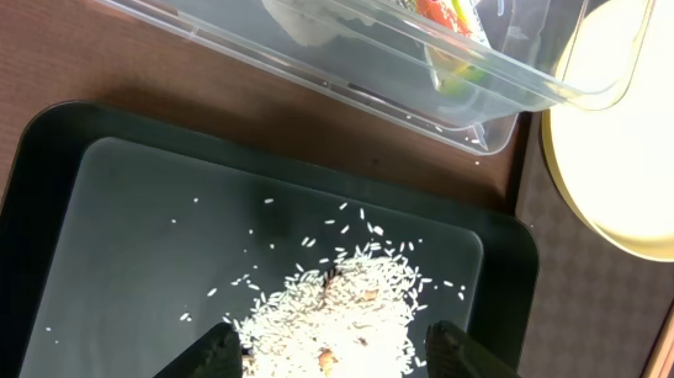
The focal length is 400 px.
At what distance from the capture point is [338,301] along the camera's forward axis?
0.780 ft

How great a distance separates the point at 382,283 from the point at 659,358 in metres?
0.221

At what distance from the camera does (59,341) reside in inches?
8.13

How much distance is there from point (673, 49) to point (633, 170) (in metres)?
0.096

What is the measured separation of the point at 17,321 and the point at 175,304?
0.247ft

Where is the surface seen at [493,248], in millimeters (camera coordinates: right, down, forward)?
(100, 38, 256)

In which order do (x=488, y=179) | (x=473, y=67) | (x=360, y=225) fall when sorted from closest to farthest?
(x=473, y=67), (x=360, y=225), (x=488, y=179)

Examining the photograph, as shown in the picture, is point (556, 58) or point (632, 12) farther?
point (556, 58)

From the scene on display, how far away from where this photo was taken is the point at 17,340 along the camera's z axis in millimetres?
197

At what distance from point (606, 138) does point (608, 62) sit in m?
0.130

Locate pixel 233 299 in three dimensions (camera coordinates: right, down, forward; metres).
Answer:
(-0.060, 0.064, 0.227)

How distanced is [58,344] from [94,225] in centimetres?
6.5

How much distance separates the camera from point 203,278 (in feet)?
0.736

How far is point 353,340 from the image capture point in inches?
9.36

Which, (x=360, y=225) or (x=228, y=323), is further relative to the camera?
(x=360, y=225)

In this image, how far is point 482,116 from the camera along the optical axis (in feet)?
0.827

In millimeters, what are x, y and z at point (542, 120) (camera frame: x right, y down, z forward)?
(137, -46, 270)

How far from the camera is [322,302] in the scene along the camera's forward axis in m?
0.236

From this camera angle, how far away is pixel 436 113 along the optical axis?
25.7cm

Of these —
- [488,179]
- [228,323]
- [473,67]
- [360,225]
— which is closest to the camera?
[473,67]

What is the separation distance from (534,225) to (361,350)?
0.143 meters

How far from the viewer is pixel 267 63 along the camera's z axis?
24.0 cm

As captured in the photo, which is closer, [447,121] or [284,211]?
[284,211]
